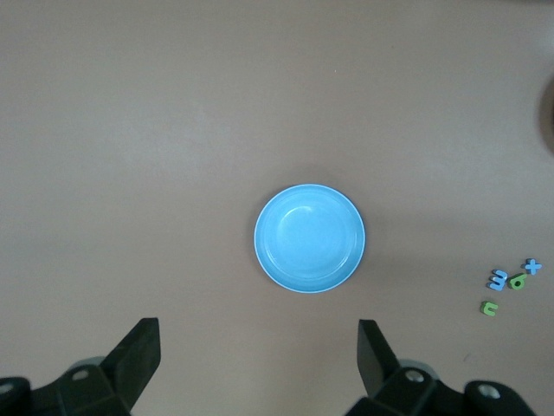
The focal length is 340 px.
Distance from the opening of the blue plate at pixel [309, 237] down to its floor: 0.8 in
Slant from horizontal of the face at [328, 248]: 1 degree
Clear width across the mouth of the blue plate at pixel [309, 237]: 7.4 in
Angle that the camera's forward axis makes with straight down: 5 degrees
